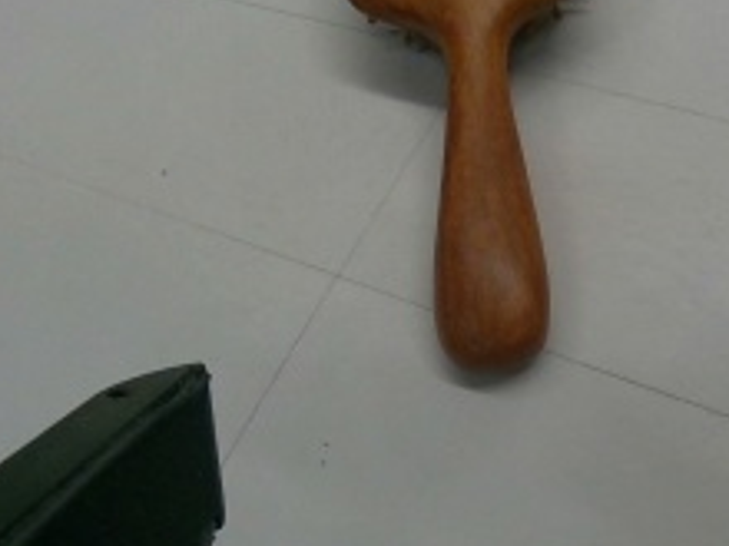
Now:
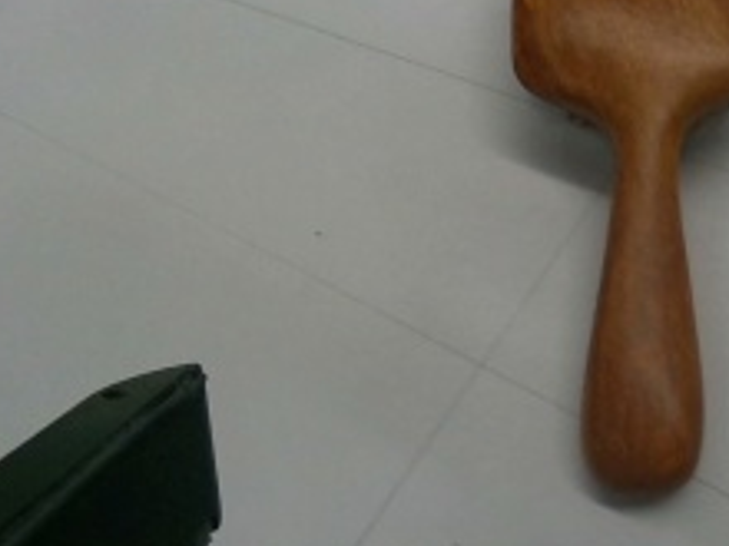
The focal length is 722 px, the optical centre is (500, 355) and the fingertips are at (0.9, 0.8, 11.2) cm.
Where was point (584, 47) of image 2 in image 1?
out of view
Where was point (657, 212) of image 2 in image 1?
[489, 108]
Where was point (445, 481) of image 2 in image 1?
[309, 386]
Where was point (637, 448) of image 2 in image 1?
[486, 321]
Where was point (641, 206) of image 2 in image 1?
[473, 104]
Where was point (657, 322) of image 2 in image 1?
[495, 205]
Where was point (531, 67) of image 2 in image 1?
out of view
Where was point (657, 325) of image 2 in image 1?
[496, 208]
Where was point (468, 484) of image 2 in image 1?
[332, 386]
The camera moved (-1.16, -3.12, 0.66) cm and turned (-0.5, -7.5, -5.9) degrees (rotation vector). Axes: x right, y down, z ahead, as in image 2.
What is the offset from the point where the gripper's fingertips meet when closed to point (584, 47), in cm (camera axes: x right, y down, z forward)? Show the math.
Match in image 1: out of view, so can't triangulate
Depth by eye ≈ 20.5 cm
Right of the camera = (x - centre x) * depth / focal length = (584 - 500) * 20.5 / 722 = 2.4 cm
Down from the camera = (y - centre y) * depth / focal length = (47 - 355) * 20.5 / 722 = -8.7 cm
From the fingertips = (right, down, depth) - fingertips = (2.4, -8.7, 20.5) - (0.9, 0.8, 11.2) = (1.5, -9.5, 9.3) cm
Between the fingers? no
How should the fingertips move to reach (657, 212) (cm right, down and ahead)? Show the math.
Match in image 1: (489, 108)
Lens distortion: small
With the camera's turn undone = (489, 108) rotated by (0.5, 7.5, 5.9) degrees = (610, 104)
Shift in y = 104 - 212 = -108 px
Pixels from centre = 104 - 355 = -251 px
Depth = (focal length * move down - pixels from centre * move ahead) / shift = (722 * (-3.12) - (-251) * 0.66) / (-108) = (-2252.64 - (-165.66)) / (-108) = -2086.98 / (-108) = 19.3 cm
Right of the camera = (x - centre x) * depth / focal length = (657 - 500) * 19.3 / 722 = 4.2 cm
Down from the camera = (y - centre y) * depth / focal length = (212 - 355) * 19.3 / 722 = -3.8 cm
From the fingertips = (right, down, depth) - fingertips = (4.2, -3.8, 19.3) - (0.9, 0.8, 11.2) = (3.3, -4.6, 8.1) cm
Between the fingers? no
